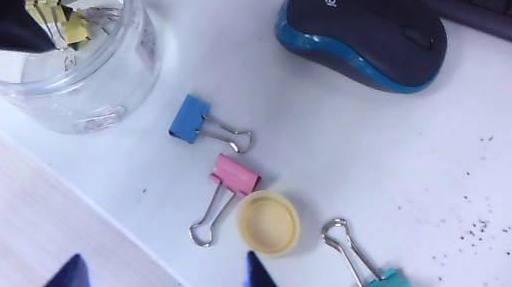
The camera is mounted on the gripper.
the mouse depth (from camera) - 0.250 metres
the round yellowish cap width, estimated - 0.032 metres
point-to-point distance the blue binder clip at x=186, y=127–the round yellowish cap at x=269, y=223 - 0.071 metres
